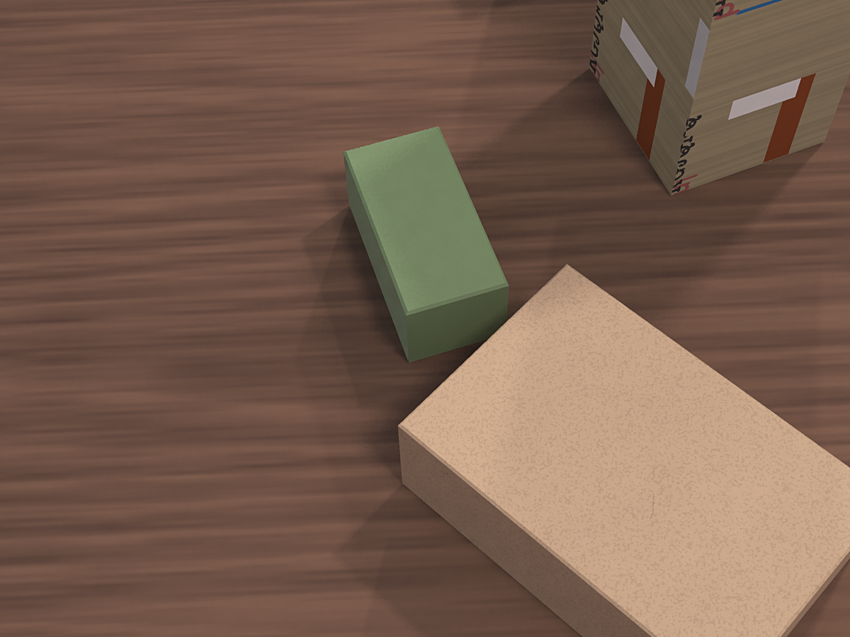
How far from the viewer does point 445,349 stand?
0.457m

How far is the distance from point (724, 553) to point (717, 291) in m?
0.125

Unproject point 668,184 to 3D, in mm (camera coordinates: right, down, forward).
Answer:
(91, -50, 491)

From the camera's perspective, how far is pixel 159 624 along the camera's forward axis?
0.409m

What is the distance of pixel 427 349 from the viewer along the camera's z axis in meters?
0.452

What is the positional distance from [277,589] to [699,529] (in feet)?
0.438

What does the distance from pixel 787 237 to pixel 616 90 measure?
0.285 ft

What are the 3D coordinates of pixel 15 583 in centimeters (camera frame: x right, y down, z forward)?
(-13.0, 8.4, 41.7)

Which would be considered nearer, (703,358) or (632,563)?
(632,563)

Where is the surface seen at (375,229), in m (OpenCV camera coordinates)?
(-0.017, -0.030, 0.447)

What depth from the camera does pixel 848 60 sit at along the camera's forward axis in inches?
18.28

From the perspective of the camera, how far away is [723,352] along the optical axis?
17.99 inches

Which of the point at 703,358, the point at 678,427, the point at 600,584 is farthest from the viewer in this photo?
the point at 703,358

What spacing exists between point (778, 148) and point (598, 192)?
0.070m

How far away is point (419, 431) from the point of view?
0.395 meters

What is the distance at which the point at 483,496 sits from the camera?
1.260 feet

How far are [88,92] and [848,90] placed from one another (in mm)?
302

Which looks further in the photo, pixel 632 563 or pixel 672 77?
pixel 672 77

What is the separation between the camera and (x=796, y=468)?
0.386 metres

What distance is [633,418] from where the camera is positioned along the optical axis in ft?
1.299

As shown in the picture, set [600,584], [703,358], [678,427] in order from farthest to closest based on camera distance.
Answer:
[703,358], [678,427], [600,584]

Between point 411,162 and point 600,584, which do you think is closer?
point 600,584

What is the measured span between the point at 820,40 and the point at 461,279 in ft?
0.486
